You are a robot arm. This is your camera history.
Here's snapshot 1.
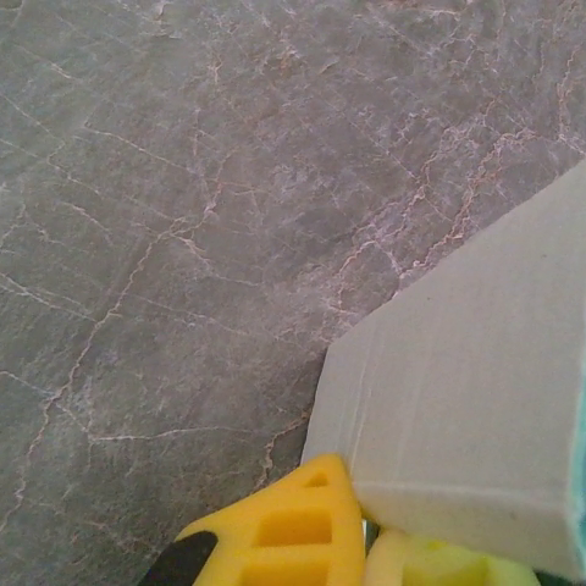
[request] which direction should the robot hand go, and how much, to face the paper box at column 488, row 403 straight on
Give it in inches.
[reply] 0.6 in right and 1.4 in up
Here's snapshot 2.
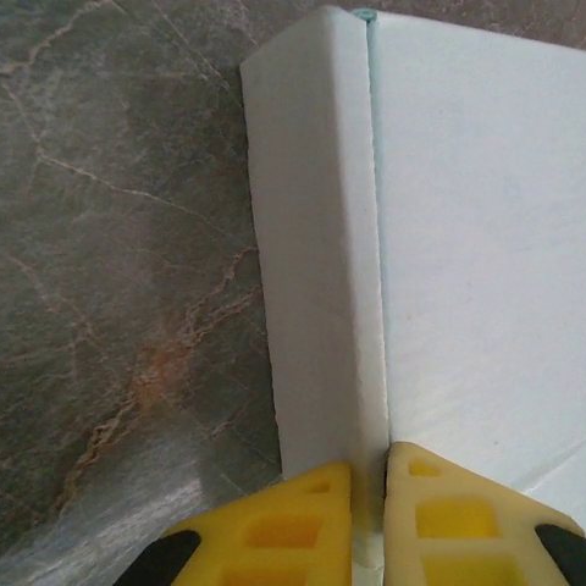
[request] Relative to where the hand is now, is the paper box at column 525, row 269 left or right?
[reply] Right
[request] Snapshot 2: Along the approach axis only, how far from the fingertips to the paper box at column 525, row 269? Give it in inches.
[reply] 1.2 in
